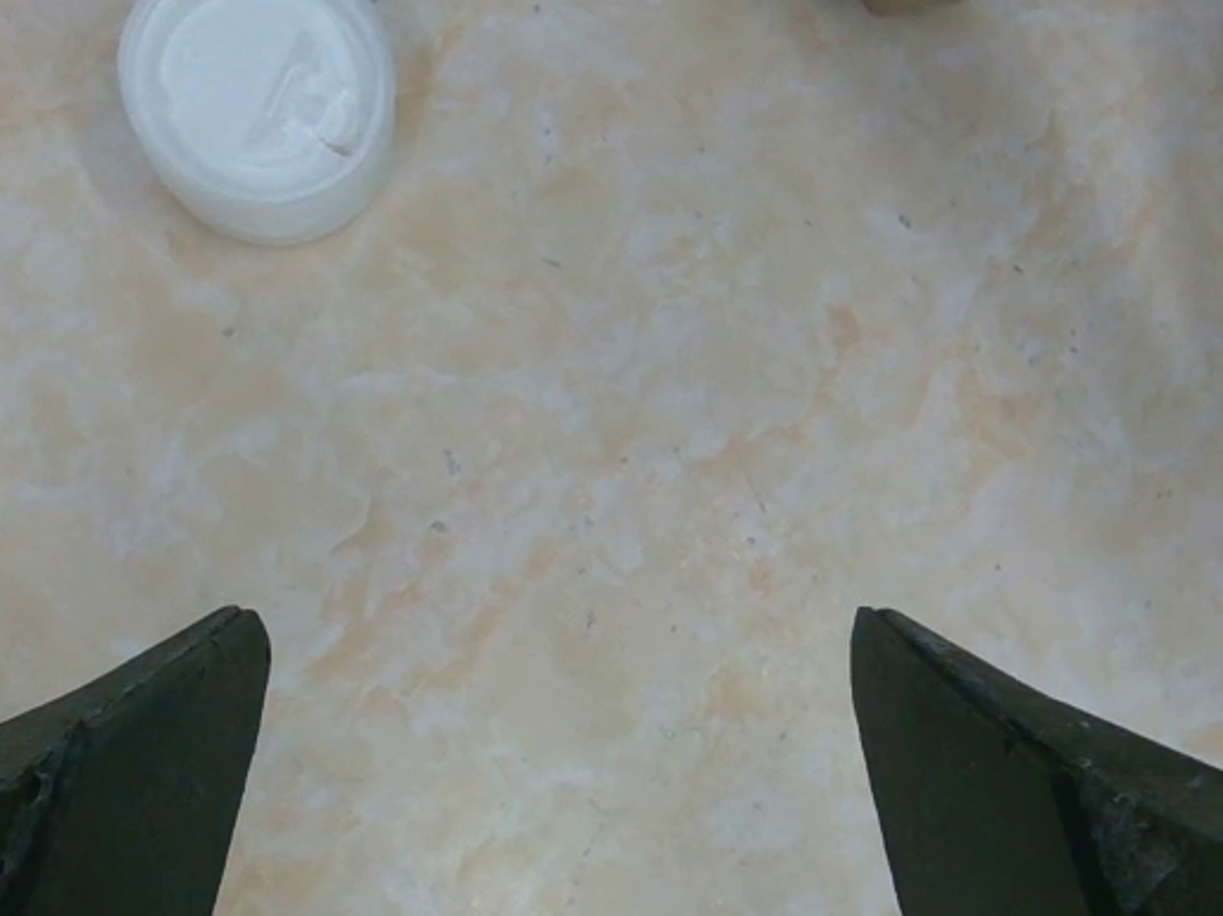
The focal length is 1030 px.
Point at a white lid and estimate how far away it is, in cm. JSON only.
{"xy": [258, 86], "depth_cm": 36.0}
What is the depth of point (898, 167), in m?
0.447
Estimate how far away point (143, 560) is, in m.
0.377
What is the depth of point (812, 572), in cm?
41.8
